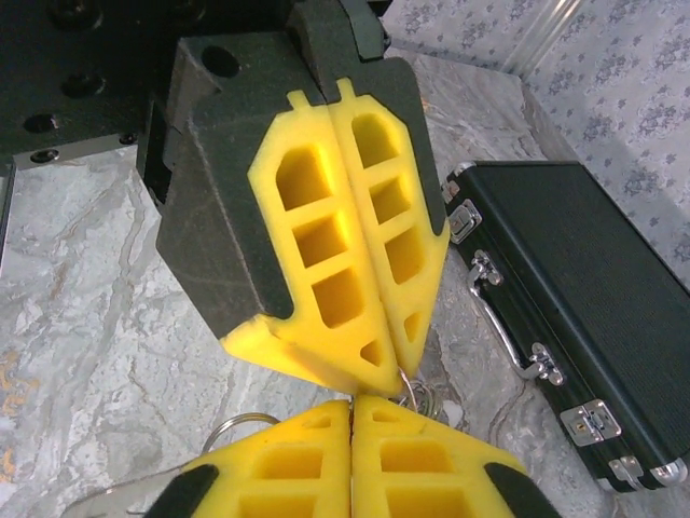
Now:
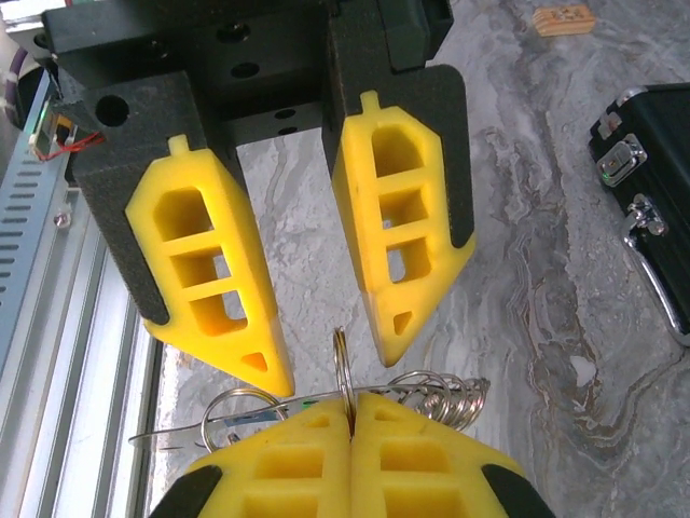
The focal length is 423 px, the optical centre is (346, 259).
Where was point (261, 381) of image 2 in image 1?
moved
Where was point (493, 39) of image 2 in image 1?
hidden
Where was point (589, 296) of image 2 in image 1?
[449, 342]
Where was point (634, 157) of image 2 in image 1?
[472, 218]
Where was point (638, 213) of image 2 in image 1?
[480, 266]
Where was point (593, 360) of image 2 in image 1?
[459, 403]
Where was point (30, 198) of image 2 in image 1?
out of view
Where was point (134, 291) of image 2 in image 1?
moved
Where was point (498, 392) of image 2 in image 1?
hidden
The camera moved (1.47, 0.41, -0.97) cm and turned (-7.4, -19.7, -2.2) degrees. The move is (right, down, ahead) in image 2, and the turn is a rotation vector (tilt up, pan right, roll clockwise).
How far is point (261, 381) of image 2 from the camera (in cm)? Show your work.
Match in image 1: it moved, so can't triangulate
Estimated depth ≈ 10.0 cm
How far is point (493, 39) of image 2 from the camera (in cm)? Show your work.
Match in image 1: hidden, so can't triangulate
Estimated depth ≈ 45.0 cm
